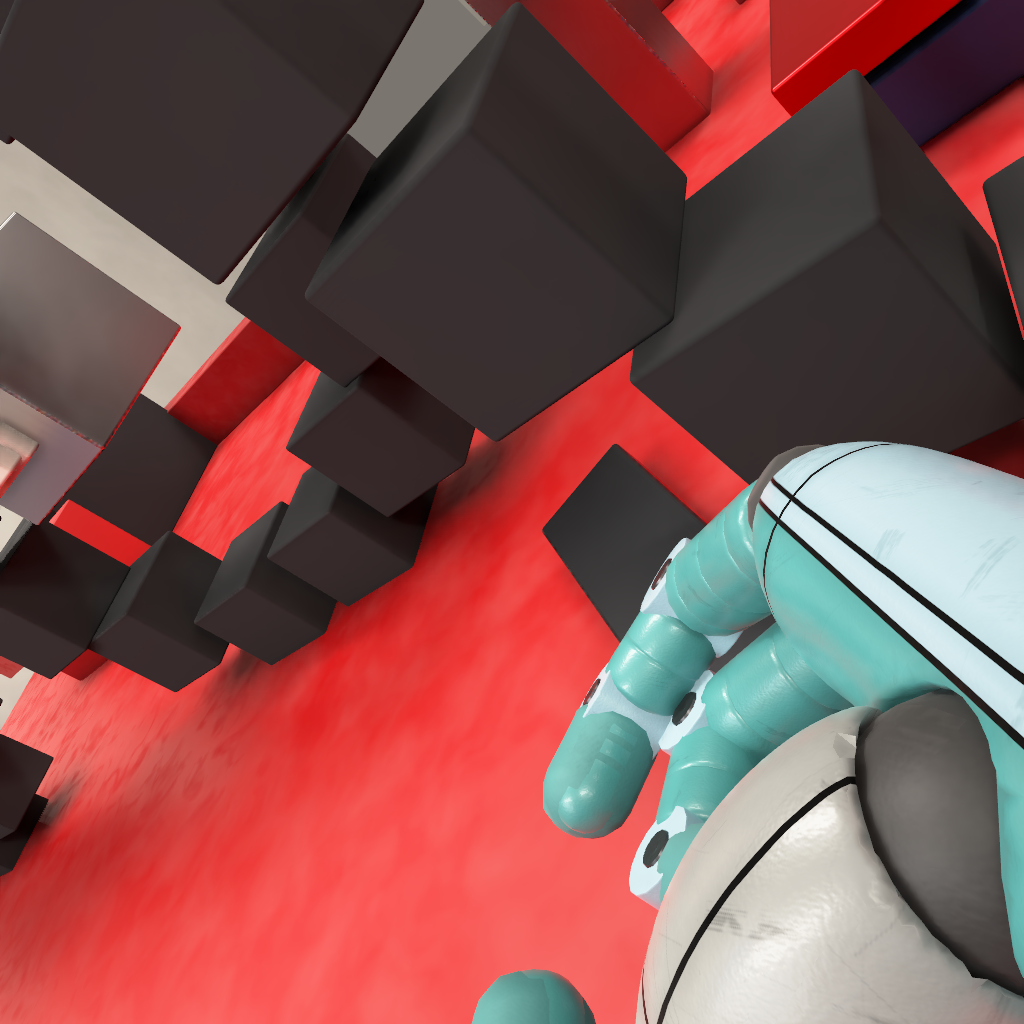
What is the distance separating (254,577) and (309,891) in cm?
20.6

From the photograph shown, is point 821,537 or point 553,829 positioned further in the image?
point 553,829

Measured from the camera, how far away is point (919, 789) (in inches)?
3.13

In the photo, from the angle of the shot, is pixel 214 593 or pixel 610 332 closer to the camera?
pixel 610 332

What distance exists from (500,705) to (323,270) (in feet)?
0.68

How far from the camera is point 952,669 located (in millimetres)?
85

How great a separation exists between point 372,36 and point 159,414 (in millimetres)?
1118

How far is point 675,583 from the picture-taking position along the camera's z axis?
0.18 meters

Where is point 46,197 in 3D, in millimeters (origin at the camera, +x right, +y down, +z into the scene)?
(-2163, -1461, 4343)

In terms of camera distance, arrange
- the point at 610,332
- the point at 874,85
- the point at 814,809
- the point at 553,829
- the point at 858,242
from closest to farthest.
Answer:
the point at 814,809 < the point at 858,242 < the point at 610,332 < the point at 553,829 < the point at 874,85

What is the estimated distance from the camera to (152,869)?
1.929ft

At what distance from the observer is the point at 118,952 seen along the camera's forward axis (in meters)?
0.56

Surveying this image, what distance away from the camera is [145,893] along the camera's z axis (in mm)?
574

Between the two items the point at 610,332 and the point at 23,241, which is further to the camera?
the point at 23,241

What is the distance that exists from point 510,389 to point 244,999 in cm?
31.5

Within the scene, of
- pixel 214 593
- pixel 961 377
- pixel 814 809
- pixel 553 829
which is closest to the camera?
pixel 814 809

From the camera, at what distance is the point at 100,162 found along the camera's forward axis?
0.23 m

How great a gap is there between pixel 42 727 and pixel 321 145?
1.12 meters

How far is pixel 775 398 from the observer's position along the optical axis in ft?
0.76

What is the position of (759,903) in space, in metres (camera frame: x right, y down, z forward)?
(0.022, 0.035, 0.085)

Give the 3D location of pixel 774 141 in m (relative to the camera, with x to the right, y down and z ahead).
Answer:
(0.069, -0.098, 0.246)

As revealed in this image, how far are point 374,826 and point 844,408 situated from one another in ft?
0.92

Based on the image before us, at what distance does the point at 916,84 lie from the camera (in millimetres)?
357
